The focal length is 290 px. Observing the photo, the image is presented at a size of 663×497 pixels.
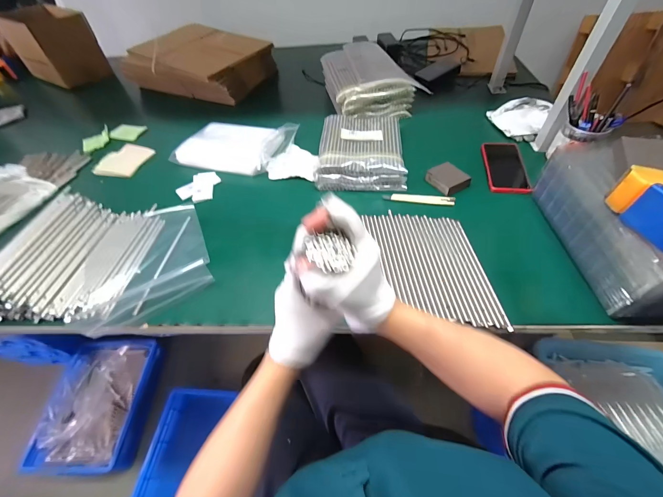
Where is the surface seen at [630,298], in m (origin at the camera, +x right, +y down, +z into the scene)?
(0.399, 0.067, 0.388)

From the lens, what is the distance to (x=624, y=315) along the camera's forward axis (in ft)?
1.340

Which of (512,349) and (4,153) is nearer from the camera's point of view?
(512,349)

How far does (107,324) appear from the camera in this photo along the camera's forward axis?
46.1 centimetres

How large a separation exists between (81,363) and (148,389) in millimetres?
264

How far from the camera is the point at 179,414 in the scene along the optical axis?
3.211ft

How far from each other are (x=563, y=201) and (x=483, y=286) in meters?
0.210

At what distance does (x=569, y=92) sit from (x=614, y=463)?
0.634m

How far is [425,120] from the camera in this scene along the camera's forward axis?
0.802 meters

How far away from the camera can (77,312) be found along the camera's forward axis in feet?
1.546

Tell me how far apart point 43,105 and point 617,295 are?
1.694m

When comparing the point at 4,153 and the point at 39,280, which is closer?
the point at 39,280

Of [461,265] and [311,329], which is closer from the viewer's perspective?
[311,329]

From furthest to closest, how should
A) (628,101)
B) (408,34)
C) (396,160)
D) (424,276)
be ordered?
(628,101) > (408,34) > (396,160) > (424,276)

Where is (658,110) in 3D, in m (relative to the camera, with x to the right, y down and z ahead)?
(1.914, -0.808, 1.702)

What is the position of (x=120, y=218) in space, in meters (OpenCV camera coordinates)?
(-0.435, -0.063, 0.603)

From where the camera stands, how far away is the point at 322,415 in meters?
0.524

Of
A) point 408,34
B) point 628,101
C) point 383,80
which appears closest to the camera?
point 383,80

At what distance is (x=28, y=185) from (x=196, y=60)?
21.41 inches

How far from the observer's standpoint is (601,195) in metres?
0.430

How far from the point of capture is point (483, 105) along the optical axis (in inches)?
31.92

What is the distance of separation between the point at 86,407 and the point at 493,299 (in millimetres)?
1259

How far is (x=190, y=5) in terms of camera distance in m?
1.505
